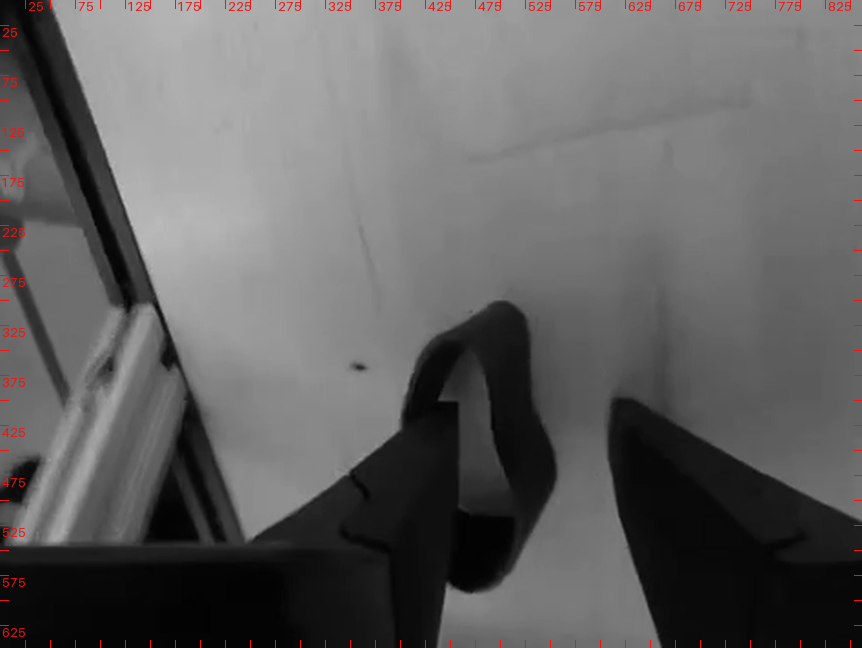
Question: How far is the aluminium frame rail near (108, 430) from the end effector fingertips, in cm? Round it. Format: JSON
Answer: {"value_cm": 11}

